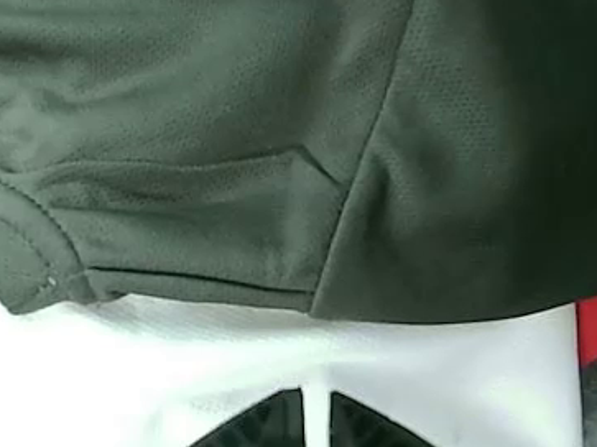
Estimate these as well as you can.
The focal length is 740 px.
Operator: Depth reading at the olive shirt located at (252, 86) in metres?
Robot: approximately 0.171 metres
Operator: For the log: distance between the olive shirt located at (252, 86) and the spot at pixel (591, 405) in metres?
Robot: approximately 0.148 metres
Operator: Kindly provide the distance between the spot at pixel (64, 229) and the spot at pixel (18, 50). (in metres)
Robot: approximately 0.050 metres
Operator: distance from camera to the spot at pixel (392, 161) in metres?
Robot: approximately 0.165 metres
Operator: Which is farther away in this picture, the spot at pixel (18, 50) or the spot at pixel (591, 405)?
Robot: the spot at pixel (591, 405)
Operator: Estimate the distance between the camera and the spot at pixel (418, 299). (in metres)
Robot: approximately 0.162 metres
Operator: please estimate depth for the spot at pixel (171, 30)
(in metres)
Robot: approximately 0.175 metres
